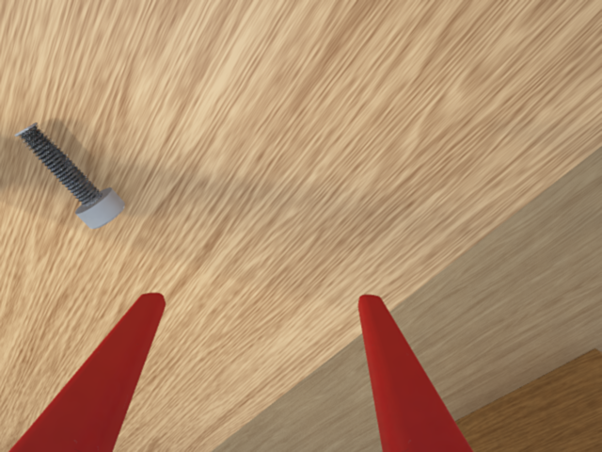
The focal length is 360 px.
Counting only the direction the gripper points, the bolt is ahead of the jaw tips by 8 in.
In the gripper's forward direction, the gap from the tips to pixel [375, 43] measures 9 in.
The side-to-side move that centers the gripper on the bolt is 7 in left.
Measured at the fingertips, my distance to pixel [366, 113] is 9 in.
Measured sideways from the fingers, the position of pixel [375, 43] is 3 in right.
